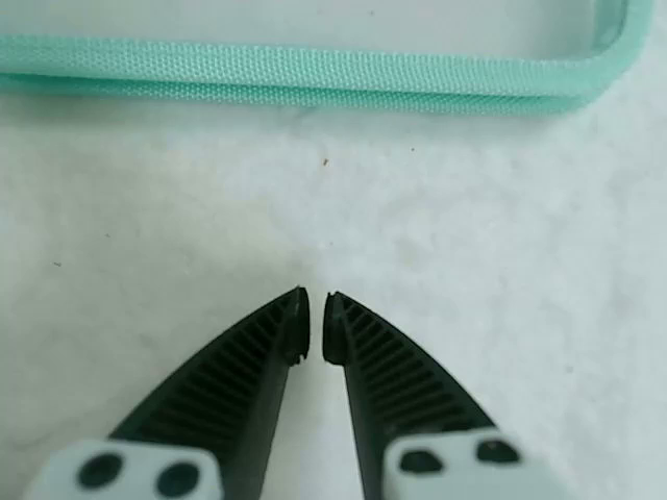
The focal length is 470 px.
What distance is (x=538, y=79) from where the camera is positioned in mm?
154

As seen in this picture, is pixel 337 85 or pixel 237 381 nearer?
pixel 237 381

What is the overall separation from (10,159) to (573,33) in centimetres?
19.4

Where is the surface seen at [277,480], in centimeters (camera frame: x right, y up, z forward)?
(-2.0, -6.9, 14.1)

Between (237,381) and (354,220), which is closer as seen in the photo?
(237,381)

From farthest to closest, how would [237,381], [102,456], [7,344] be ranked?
[7,344]
[237,381]
[102,456]

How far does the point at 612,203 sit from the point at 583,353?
50mm

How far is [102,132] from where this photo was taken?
0.16 m

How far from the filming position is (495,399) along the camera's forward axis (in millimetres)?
148

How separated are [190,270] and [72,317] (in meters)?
0.04

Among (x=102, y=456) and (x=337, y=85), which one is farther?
(x=337, y=85)

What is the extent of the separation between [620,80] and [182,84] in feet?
0.49

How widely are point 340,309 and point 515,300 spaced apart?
62 millimetres

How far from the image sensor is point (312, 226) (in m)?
0.15

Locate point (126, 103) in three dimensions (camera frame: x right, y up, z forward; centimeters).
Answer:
(-7.3, 4.9, 15.9)

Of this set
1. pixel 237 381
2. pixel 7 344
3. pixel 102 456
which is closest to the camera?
pixel 102 456

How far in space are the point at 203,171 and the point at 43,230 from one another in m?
0.05

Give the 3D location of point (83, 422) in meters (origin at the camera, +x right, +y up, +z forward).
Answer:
(-0.080, -0.053, 0.144)

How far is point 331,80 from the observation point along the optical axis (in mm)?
152

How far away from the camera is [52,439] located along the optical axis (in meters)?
0.14

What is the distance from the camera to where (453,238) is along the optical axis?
153mm

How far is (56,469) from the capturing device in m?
0.07

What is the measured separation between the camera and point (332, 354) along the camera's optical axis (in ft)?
0.41
